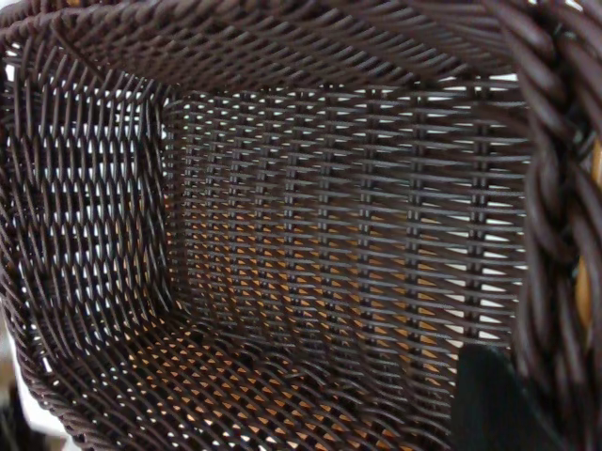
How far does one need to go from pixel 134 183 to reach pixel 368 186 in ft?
0.52

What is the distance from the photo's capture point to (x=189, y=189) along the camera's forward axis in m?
0.36

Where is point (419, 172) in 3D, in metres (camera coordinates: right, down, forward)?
(0.058, -0.027, 0.268)

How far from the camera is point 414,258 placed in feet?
0.88

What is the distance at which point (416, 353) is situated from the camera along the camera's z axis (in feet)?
0.87

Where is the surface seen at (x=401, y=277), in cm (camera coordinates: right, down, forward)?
(5.0, 2.2, 27.1)

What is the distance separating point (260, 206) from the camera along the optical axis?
323 millimetres

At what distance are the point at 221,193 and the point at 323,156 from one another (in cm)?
7.4

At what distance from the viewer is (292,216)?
309 millimetres

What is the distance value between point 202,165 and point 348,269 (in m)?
0.12

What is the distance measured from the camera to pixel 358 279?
0.930ft

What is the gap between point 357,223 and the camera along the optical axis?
0.933 ft

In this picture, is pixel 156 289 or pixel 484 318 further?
pixel 156 289

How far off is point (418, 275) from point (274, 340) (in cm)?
9.7

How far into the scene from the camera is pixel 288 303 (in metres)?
0.31

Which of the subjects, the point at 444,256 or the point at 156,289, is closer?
the point at 444,256

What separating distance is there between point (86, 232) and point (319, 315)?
15.1 cm

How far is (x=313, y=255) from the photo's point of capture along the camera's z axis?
0.983 feet

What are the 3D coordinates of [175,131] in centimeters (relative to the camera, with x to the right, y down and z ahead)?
(-7.6, -6.3, 36.1)
